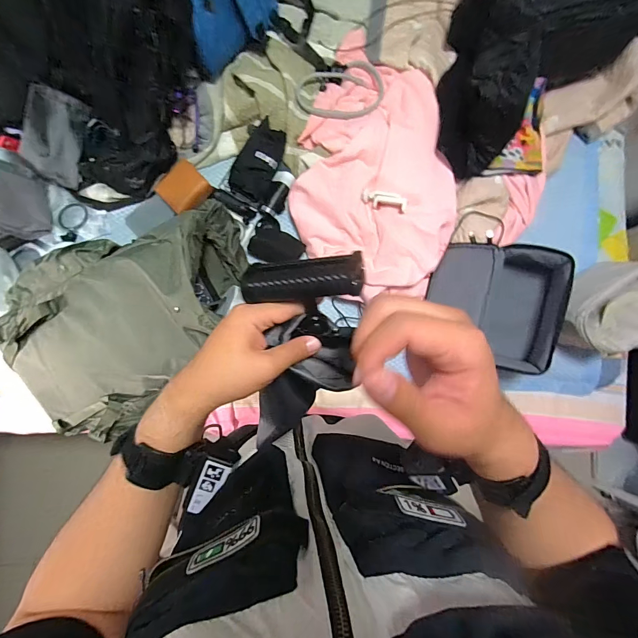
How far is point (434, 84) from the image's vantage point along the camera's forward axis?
2.603 ft

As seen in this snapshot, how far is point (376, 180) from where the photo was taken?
82.3cm

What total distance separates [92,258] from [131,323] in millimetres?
156

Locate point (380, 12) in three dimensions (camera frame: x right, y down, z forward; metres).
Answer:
(0.151, -0.759, 0.886)

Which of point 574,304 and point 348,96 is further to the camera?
point 348,96

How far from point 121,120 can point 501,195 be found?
0.858 metres

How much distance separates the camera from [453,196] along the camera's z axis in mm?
804

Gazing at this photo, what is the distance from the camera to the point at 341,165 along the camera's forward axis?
32.39 inches

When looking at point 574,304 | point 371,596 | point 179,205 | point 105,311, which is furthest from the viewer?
point 179,205

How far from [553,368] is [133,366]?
3.011ft

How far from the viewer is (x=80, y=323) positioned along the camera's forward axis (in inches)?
25.76

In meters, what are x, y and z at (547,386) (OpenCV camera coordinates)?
(0.549, 0.163, 0.861)

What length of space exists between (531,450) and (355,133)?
30.03 inches

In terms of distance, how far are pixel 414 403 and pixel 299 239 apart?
72.7 cm

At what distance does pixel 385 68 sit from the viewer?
0.859 meters

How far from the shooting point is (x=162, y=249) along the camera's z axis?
2.118 feet

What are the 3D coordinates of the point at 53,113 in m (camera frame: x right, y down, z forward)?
(-0.550, -0.426, 0.743)

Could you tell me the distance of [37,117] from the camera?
73.4cm

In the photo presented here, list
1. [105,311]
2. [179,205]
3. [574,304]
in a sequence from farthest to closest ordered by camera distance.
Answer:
[179,205], [574,304], [105,311]

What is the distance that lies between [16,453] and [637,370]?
7.599 feet

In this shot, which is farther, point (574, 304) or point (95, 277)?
point (574, 304)

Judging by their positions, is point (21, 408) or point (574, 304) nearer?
point (574, 304)

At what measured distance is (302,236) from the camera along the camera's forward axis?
854 mm
